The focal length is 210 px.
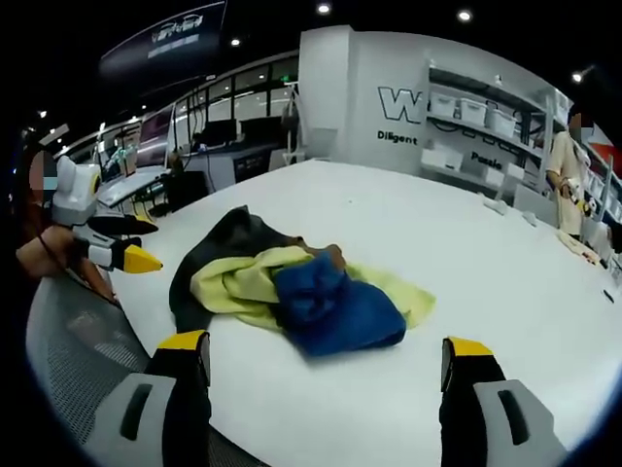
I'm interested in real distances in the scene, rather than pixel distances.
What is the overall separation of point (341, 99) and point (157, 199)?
3465 mm

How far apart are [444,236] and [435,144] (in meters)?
2.012

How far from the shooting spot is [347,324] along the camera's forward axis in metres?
0.205

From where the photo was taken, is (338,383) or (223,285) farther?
(223,285)

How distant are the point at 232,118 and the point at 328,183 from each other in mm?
4126

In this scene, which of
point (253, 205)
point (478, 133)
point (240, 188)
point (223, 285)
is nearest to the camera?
point (223, 285)

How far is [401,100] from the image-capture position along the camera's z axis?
200.1 centimetres

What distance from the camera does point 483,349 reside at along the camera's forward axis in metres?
0.068

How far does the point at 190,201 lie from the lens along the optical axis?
2255 mm

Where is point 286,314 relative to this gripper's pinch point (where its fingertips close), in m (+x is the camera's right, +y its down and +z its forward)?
(-0.052, 0.024, 0.091)

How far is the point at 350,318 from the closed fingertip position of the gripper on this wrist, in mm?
87

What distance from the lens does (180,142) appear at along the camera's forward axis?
4.328 m

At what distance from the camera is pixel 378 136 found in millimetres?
2366

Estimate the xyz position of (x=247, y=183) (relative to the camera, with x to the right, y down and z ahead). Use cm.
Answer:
(-30.4, -24.5, 76.9)

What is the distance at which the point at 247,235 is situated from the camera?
0.927ft

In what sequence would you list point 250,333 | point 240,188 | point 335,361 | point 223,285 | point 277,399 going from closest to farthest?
point 277,399 < point 335,361 < point 250,333 < point 223,285 < point 240,188

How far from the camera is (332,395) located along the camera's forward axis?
163 millimetres

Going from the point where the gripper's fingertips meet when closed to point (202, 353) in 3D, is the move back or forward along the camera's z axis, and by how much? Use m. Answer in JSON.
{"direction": "back", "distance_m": 0.050}

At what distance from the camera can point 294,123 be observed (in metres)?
2.303

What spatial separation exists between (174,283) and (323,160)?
2100 mm

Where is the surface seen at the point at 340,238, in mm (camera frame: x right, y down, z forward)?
(37, -10, 417)

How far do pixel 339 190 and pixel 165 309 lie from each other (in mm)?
617

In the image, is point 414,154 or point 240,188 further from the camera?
point 414,154

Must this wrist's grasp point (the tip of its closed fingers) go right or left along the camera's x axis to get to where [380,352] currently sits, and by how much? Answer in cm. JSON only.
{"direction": "right", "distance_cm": 5.5}

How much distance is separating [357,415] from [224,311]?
20.4 centimetres

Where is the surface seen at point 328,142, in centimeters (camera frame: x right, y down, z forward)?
(7.5, -115.0, 213.6)

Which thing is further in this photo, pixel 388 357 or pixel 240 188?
pixel 240 188
